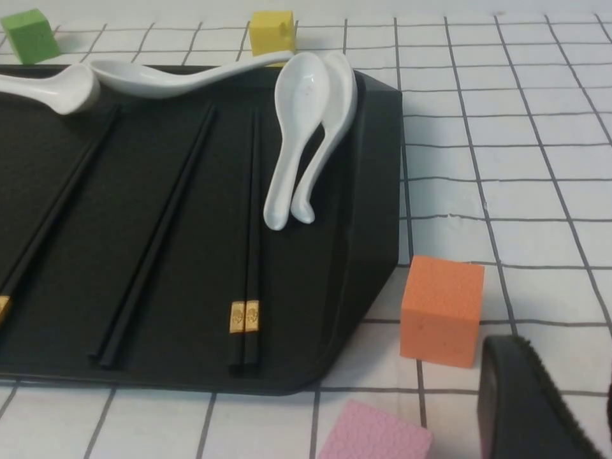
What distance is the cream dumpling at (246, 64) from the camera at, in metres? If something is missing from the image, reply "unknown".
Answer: unknown
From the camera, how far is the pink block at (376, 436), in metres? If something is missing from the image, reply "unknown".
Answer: Looking through the camera, the pink block at (376, 436) is about 0.221 meters away.
